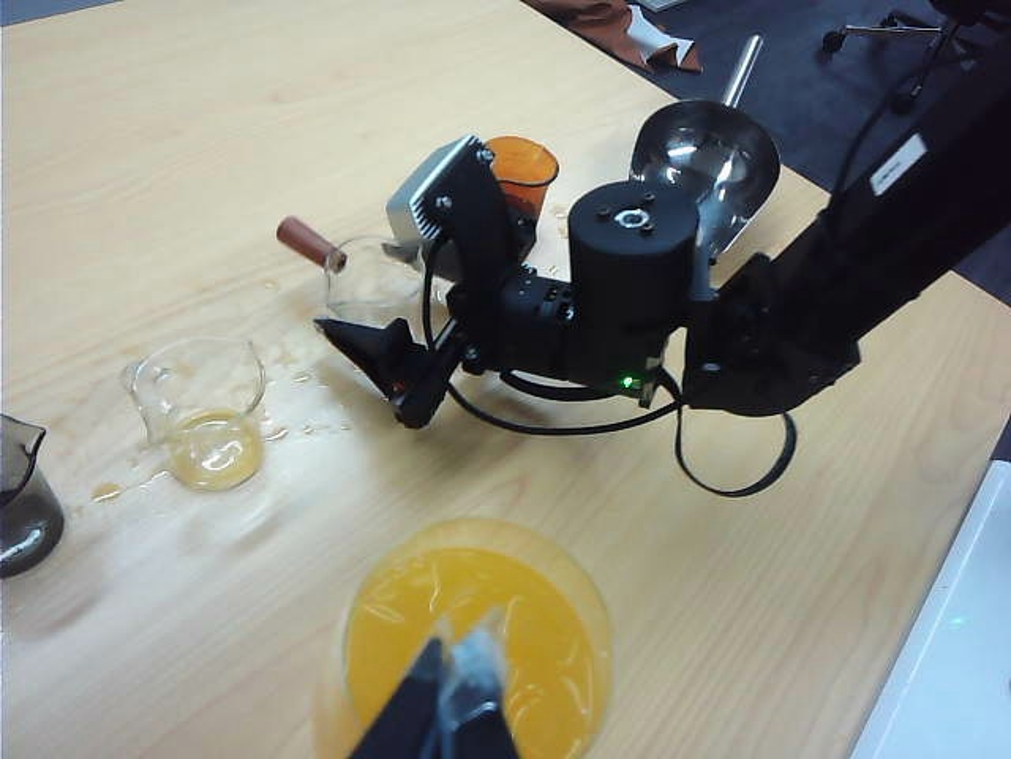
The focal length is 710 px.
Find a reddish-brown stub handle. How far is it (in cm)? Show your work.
Location: (296, 233)
Endpoints: (280, 223), (340, 267)
Size in the image = √((340 - 280)² + (267 - 223)²) = 74 px
Real size ≈ 4.8 cm
Distance = focal length × real size / size in the image = 710 × 4.8 / 74 = 46.1 cm
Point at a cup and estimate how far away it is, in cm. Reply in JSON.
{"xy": [198, 388], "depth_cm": 42.2}
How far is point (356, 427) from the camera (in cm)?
42.7
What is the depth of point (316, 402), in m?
0.432
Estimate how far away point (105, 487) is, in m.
0.375
